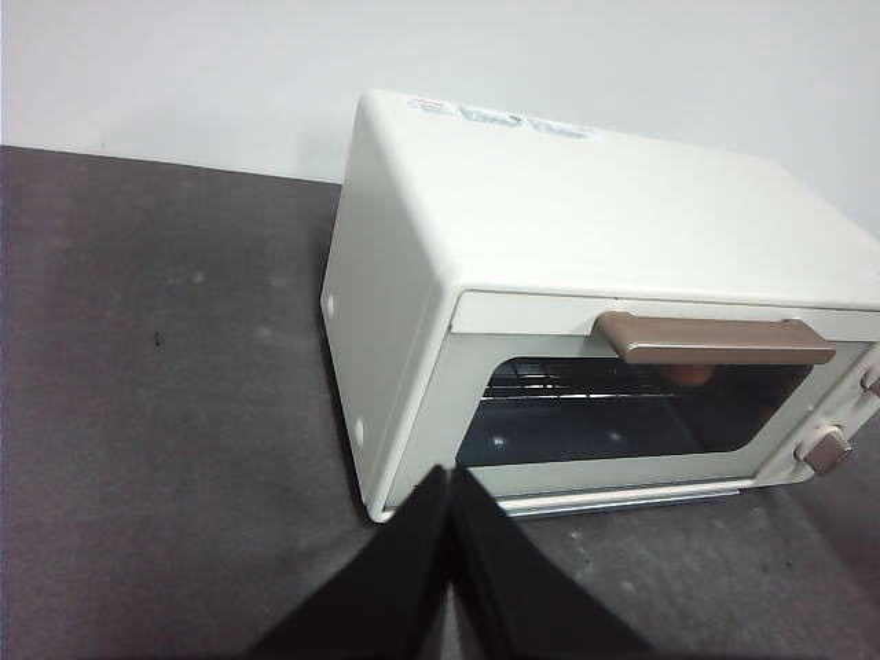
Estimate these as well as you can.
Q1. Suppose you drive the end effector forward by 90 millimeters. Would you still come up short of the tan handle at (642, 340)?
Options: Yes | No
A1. Yes

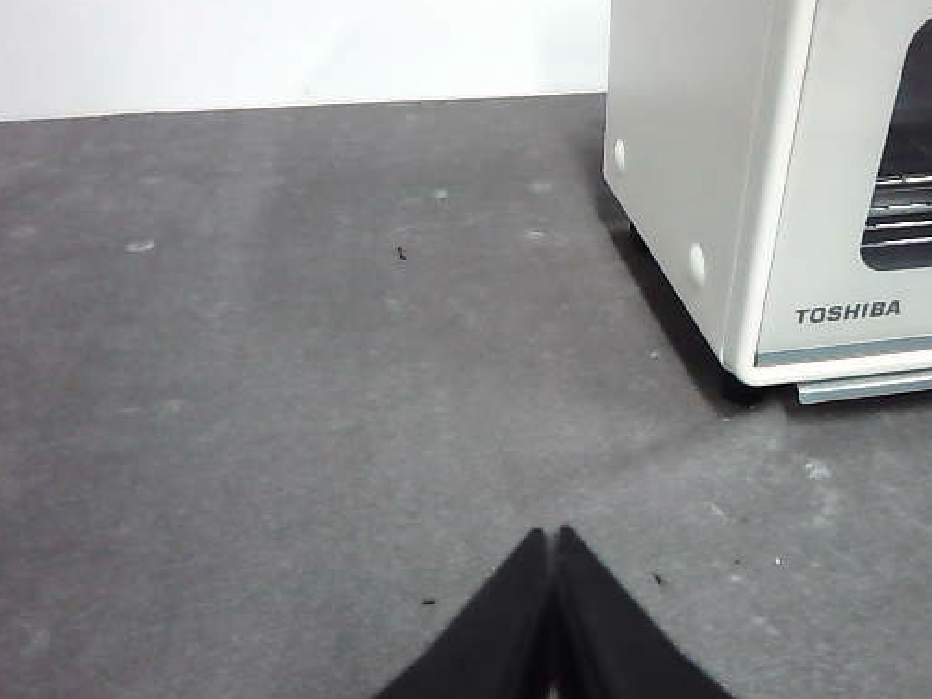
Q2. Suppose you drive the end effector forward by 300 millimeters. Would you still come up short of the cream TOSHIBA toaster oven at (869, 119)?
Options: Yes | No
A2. No

